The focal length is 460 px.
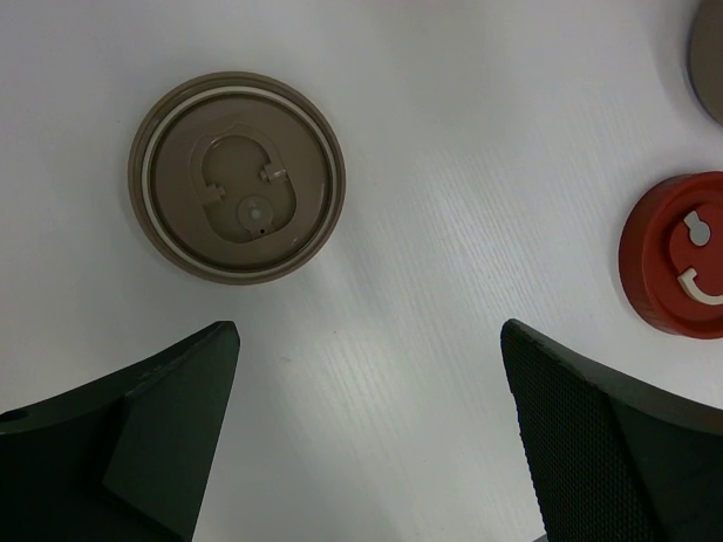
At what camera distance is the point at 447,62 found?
0.279 m

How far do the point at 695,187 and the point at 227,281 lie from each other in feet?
1.000

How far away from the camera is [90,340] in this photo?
0.825 feet

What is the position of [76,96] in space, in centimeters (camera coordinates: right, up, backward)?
(-15.3, 9.3, -24.3)

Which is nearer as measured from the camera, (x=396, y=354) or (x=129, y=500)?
(x=129, y=500)

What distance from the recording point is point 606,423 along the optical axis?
8.3 cm

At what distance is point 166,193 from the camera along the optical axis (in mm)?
248

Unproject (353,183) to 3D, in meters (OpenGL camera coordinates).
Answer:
(-0.005, 0.052, -0.273)

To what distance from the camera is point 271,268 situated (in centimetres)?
25.9

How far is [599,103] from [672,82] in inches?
2.29

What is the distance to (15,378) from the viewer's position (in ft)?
0.807

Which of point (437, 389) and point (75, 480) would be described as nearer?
point (75, 480)

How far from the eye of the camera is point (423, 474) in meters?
0.292

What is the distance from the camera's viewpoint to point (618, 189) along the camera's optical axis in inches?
12.03

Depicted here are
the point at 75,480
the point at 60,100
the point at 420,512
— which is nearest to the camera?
the point at 75,480

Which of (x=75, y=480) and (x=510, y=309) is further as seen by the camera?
(x=510, y=309)

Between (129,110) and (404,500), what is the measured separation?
0.284 meters

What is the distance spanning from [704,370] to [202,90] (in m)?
0.384

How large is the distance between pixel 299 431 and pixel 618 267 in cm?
23.7

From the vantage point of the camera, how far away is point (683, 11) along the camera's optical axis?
0.307 metres

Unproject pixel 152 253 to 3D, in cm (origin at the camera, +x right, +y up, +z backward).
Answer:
(-11.7, 1.0, -25.5)

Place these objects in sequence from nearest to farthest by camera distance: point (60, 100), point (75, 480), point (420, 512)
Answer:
point (75, 480), point (60, 100), point (420, 512)
